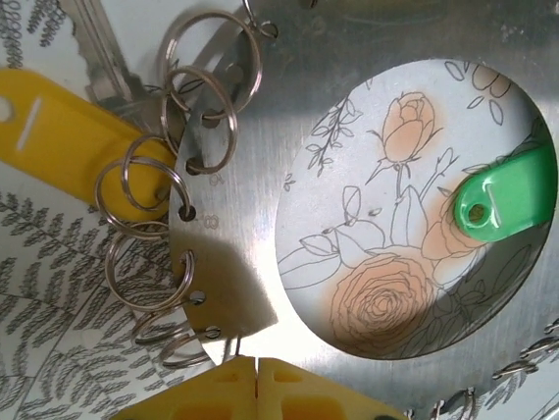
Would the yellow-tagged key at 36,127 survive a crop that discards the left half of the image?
no
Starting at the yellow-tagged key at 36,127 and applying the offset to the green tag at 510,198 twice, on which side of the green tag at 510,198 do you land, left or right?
right
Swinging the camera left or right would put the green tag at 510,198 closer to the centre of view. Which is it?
right
